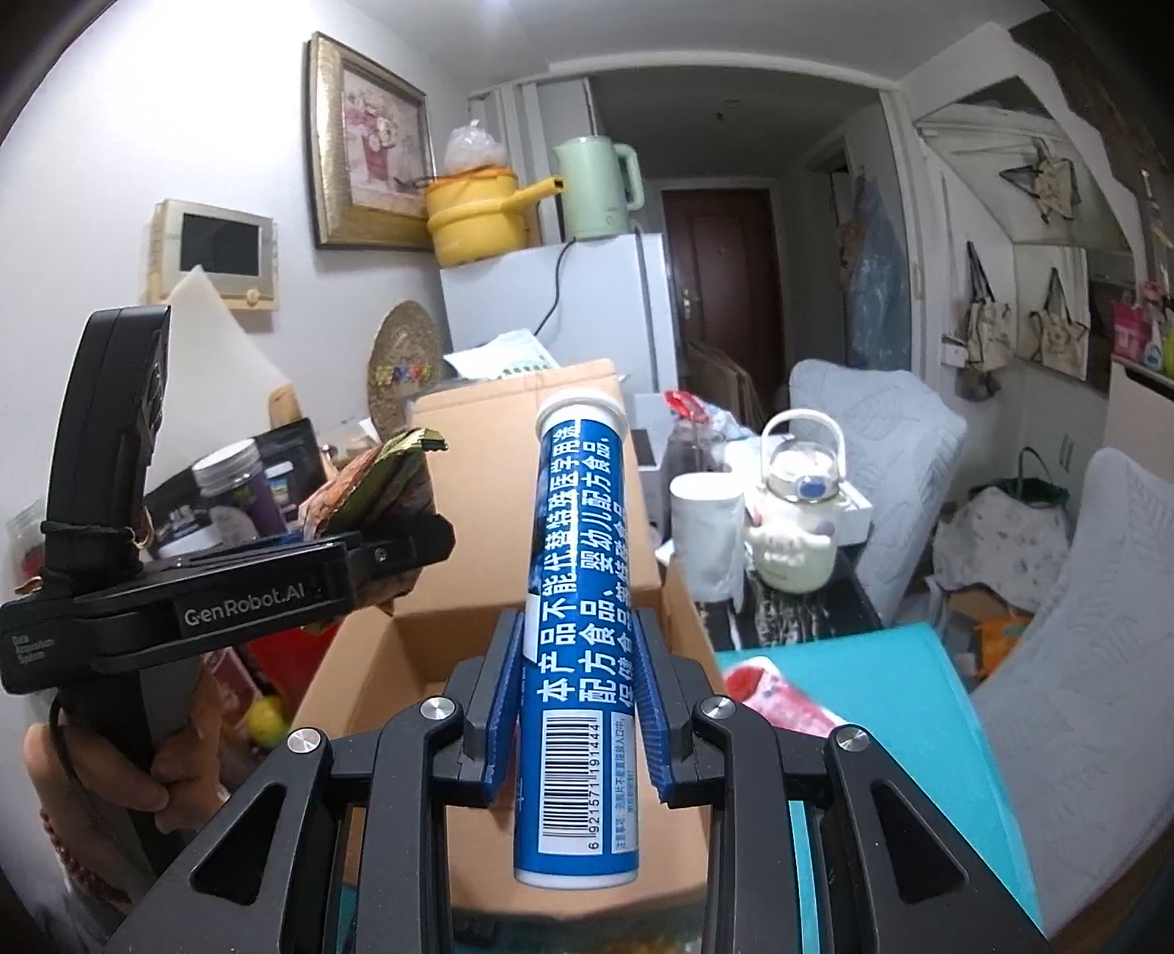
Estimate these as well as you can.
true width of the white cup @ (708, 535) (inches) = 2.8
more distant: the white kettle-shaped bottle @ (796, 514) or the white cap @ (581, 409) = white kettle-shaped bottle
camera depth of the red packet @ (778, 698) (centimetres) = 31.3
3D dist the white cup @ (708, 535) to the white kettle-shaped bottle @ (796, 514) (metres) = 0.092
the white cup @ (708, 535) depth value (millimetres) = 431
